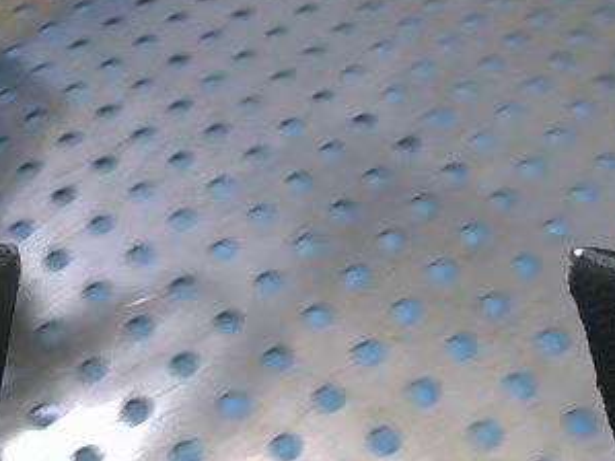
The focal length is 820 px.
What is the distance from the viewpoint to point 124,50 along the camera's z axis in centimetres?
26.0

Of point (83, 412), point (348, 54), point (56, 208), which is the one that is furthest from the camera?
point (348, 54)

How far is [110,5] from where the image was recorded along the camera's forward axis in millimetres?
274

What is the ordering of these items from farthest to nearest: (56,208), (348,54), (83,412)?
(348,54)
(56,208)
(83,412)

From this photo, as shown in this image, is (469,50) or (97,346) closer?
(97,346)

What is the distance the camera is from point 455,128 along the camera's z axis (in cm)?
24.2

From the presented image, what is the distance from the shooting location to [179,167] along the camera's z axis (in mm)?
232

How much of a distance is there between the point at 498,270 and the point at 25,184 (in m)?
0.131

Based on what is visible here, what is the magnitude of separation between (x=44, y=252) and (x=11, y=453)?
5.7cm

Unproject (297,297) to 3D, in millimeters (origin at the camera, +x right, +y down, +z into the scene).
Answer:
(-3, 17, 205)

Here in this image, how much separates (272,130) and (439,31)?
71 millimetres

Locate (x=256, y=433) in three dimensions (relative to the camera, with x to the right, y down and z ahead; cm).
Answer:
(-1.2, 4.6, 18.3)

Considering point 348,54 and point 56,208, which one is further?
point 348,54

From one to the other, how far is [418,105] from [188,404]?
0.116 m

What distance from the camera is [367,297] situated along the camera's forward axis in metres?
0.207

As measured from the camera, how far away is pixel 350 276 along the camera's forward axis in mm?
212

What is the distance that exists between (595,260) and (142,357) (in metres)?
0.120

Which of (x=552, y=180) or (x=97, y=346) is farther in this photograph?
(x=552, y=180)

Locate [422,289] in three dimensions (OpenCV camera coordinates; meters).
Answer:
(0.028, 0.015, 0.209)

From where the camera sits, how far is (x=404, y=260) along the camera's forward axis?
0.701 ft

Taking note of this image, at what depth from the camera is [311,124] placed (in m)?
0.242

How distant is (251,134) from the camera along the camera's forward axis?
23.8cm

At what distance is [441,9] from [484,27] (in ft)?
0.055
